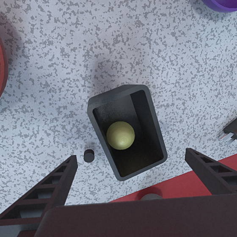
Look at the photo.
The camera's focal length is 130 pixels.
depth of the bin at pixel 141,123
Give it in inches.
About 7.8 inches.

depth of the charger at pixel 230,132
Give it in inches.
About 9.4 inches.

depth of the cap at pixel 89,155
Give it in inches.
About 7.9 inches.

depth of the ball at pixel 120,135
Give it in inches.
About 6.7 inches.

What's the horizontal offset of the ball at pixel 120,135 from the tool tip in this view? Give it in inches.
Left 0.3 inches.

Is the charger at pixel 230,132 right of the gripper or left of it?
Right.

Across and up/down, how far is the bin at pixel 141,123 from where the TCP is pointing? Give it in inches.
Right 1.0 inches / up 0.3 inches.

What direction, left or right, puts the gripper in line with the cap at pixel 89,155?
Left.

